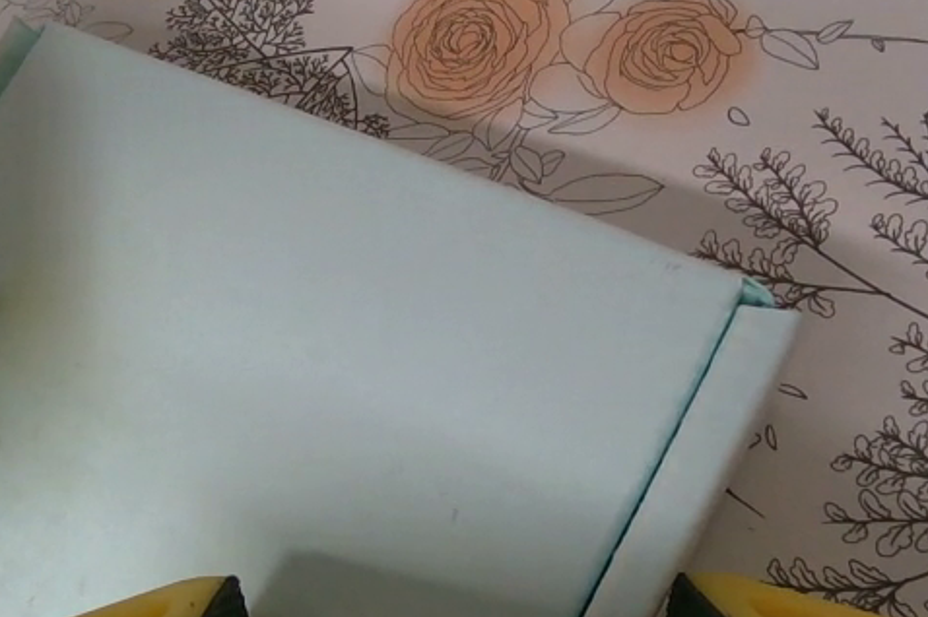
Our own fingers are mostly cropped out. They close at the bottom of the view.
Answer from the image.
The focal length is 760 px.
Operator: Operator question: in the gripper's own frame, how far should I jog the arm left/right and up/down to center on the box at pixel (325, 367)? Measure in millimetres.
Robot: 19 left; 21 up
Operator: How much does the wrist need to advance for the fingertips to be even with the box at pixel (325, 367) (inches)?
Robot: 1.0
